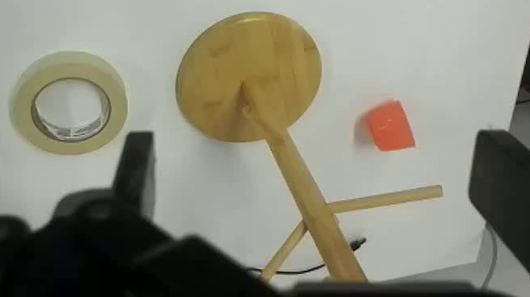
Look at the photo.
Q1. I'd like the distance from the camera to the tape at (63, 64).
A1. 59.9 cm.

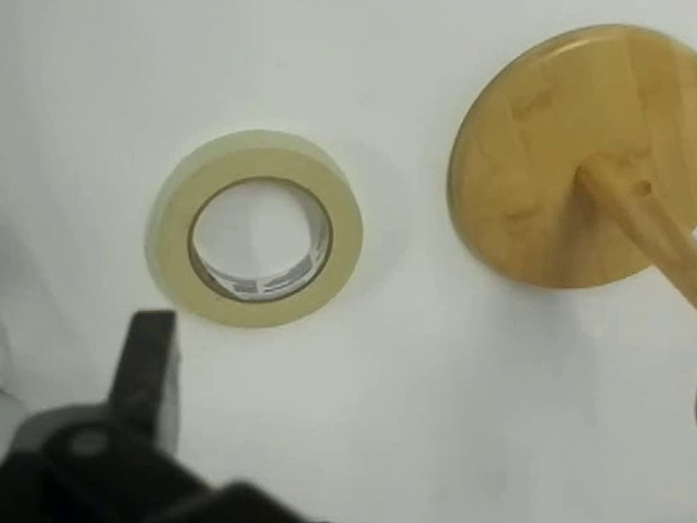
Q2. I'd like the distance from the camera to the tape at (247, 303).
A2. 57.1 cm.

